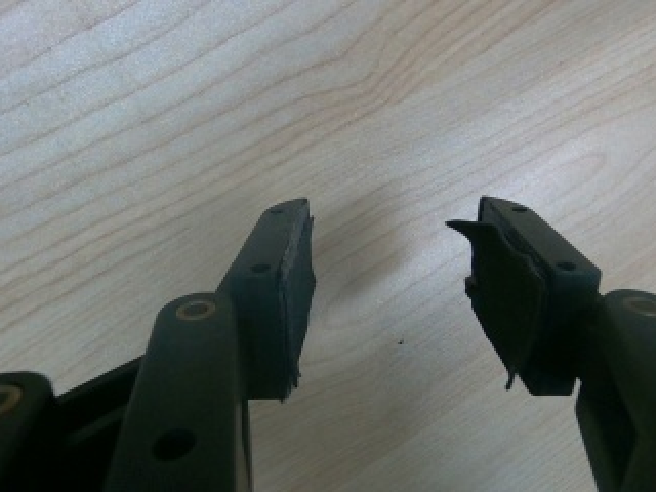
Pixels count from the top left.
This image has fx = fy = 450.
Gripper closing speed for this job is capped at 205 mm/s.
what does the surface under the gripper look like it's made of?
It looks like light wood or a wood-grain laminate.

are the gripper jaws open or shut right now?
The jaws are open, with nothing between them.

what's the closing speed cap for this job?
The closing speed cap is 205 mm/s.

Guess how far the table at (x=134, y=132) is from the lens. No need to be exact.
approx. 12 centimeters

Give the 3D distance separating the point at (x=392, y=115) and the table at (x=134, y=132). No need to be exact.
approx. 7 centimeters

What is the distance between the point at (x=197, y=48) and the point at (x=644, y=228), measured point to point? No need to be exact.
approx. 15 centimeters

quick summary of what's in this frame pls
Two black gripper fingers with worn, peeling pads are held apart over a bare, pale wood-grain surface.

